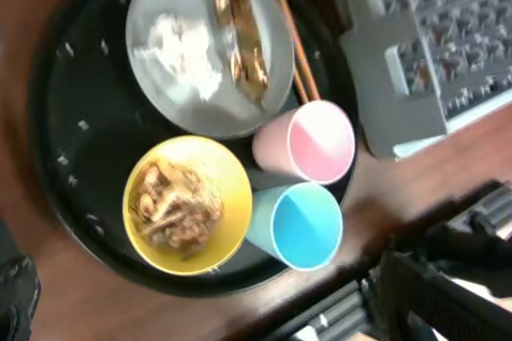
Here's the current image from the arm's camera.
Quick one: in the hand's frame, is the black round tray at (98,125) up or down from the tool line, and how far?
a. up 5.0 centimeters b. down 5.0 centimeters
b. down 5.0 centimeters
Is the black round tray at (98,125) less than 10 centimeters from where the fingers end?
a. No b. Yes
a. No
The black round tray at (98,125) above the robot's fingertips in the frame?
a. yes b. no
a. yes
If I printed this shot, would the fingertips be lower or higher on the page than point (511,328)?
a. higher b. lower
a. higher
